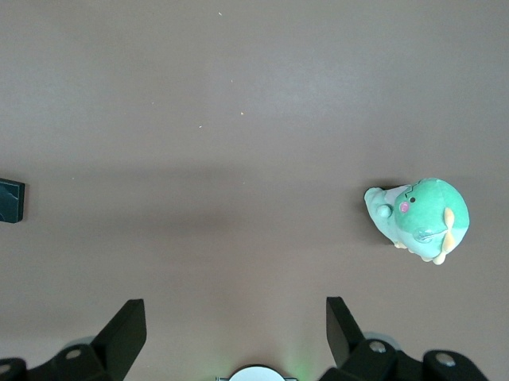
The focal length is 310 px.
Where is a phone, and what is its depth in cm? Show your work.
Position in the image: (12, 201)
Edge pixels: (12, 181), (12, 223)
Apparent size = 223 - 181 = 42 px
True size ≈ 8.6 cm
Depth = focal length * true size / apparent size = 310 * 8.6 / 42 = 63.5 cm
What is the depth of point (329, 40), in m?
0.552
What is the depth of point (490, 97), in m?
0.573
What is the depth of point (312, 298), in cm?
66.7
